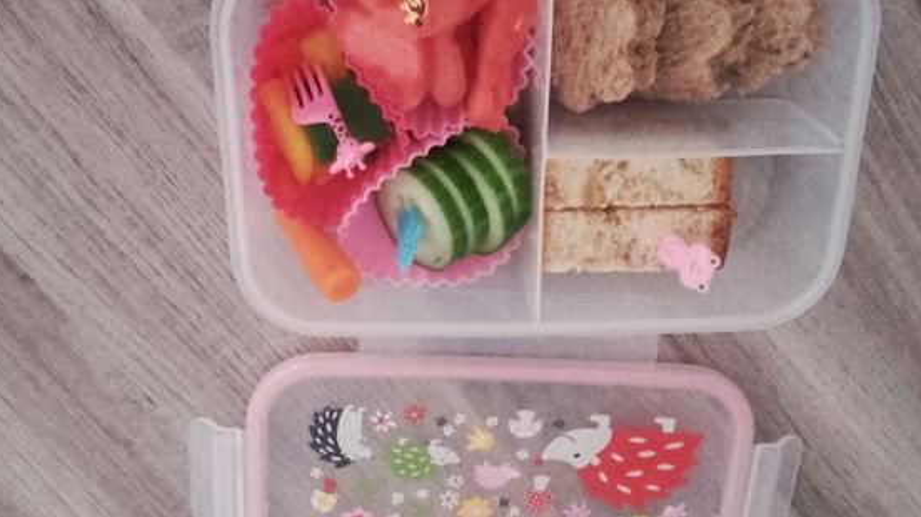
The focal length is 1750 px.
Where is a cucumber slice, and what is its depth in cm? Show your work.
Position in the image: (486, 190)
Edge pixels: (457, 142), (506, 239)
Apparent size = sqrt((506 - 457)**2 + (239 - 142)**2) = 109 px
Real size ~ 3.4 cm
Depth = focal length * real size / apparent size = 1750 * 3.4 / 109 = 54.6 cm
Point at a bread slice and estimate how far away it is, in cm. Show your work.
Position in the image: (638, 182)
Edge pixels: (546, 185), (731, 180)
Apparent size = sqrt((731 - 546)**2 + (185 - 180)**2) = 185 px
Real size ~ 6.0 cm
Depth = focal length * real size / apparent size = 1750 * 6.0 / 185 = 56.8 cm
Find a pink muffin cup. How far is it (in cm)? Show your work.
Position in the image: (264, 134)
Edge pixels: (274, 9), (336, 224)
Apparent size = sqrt((336 - 274)**2 + (224 - 9)**2) = 224 px
Real size ~ 7.1 cm
Depth = focal length * real size / apparent size = 1750 * 7.1 / 224 = 55.5 cm
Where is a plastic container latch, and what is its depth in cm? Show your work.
Position in the image: (523, 346)
Edge pixels: (359, 346), (656, 349)
Apparent size = sqrt((656 - 359)**2 + (349 - 346)**2) = 297 px
Real size ~ 10.6 cm
Depth = focal length * real size / apparent size = 1750 * 10.6 / 297 = 62.5 cm
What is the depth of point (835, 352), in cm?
62.1
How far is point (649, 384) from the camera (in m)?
0.622
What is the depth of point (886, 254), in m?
0.603
